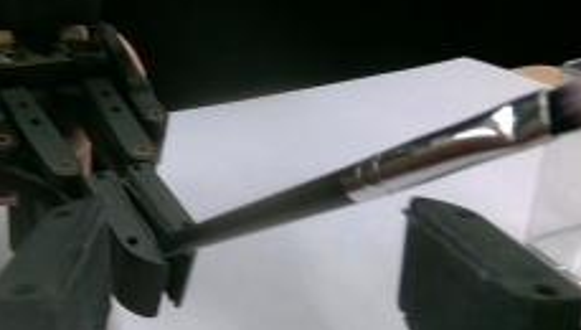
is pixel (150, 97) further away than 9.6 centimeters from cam yep
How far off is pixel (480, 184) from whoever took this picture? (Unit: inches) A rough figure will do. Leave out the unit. 15
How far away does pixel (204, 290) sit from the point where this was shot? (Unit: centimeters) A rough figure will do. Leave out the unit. 29
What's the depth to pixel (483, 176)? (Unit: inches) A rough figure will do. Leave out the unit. 15
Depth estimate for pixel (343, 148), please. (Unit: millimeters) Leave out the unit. 434
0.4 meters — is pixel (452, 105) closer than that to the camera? nope
